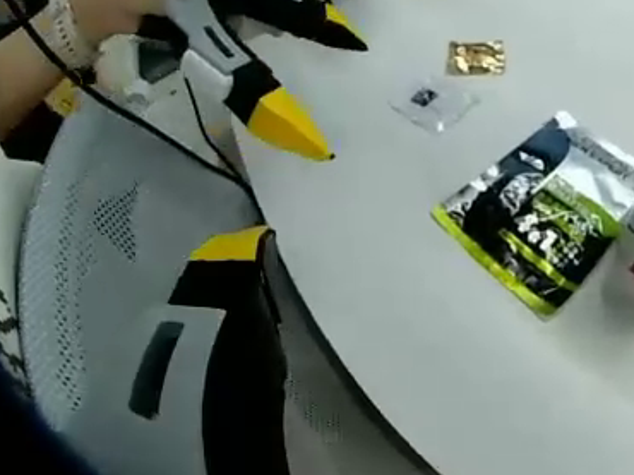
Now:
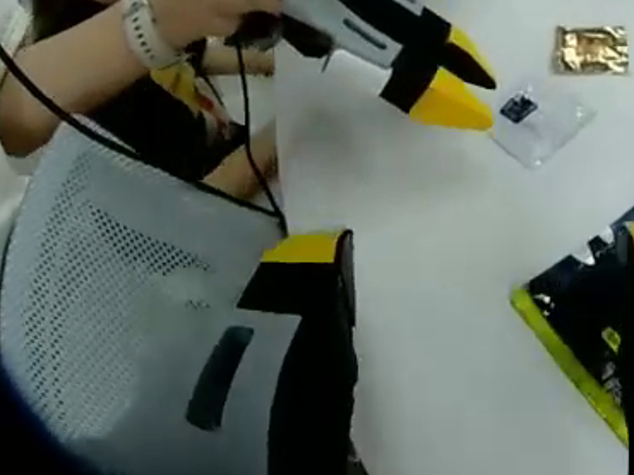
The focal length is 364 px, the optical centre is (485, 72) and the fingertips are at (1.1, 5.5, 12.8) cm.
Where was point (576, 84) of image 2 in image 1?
[465, 81]
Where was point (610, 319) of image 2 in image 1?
[505, 224]
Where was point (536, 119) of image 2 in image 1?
[437, 103]
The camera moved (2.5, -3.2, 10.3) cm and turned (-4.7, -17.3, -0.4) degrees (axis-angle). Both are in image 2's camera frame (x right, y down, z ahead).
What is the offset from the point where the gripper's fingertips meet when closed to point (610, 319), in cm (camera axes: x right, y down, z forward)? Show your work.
Match in image 1: (505, 224)
Lens distortion: too large to triangulate
Estimated depth ≈ 14.2 cm
Right of the camera ≈ 6.2 cm
Down from the camera ≈ 12.3 cm
Offset = (right, down, depth) - fingertips = (6.2, 12.3, 14.2) - (1.1, 5.5, 12.8) = (5.1, 6.8, 1.4) cm
Would closing now pinch that exact spot? no
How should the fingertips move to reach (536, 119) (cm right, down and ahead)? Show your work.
Match in image 1: (437, 103)
Lens distortion: small
With the camera's turn undone = (437, 103) rotated by (4.7, 17.3, 0.4) degrees = (548, 73)
Disparity in y = 73 - 119 = -46 px
Pixels from centre = 73 - 72 = 1 px
Depth = (focal length × move down - pixels from centre × move ahead) / disparity = (364 × (-3.2) - 1 × 10.3) / (-46) = (-1164.8 - 10.3) / (-46) = -1175.1 / (-46) = 25.5 cm
Right of the camera = (x - centre x) × depth / focal length = (536 - 485) × 25.5 / 364 = 3.6 cm
Down from the camera = (y - centre y) × depth / focal length = (119 - 72) × 25.5 / 364 = 3.3 cm
Offset = (right, down, depth) - fingertips = (3.6, 3.3, 25.5) - (1.1, 5.5, 12.8) = (2.5, -2.2, 12.7) cm
Would closing now pinch that exact spot? no
